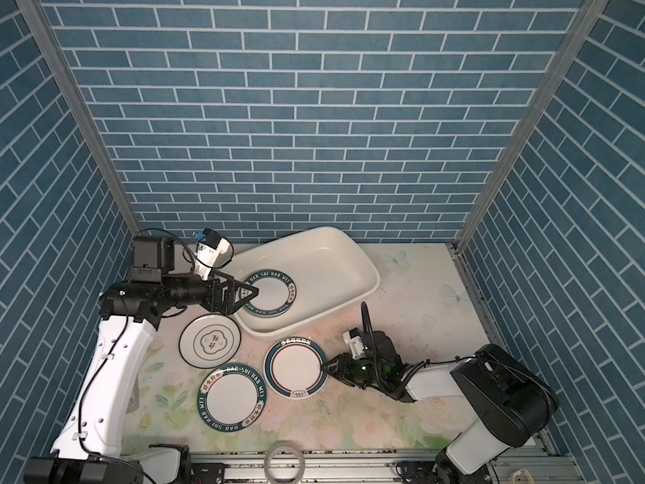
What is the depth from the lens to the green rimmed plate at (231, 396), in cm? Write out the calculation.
Physical size ≈ 18.0 cm
Opposite edges: (207, 372), (255, 420)
Size in the image = √((255 − 207)² + (420 − 372)²) = 68 px
Focal length ≈ 330 px
Depth = focal length × physical size / size in the image = 330 × 18.0 / 68 = 87.4 cm
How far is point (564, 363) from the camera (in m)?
0.806
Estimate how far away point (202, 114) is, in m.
0.903
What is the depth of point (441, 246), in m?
1.246
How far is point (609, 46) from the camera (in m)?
0.700
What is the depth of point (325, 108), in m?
0.884
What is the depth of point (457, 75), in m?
0.830
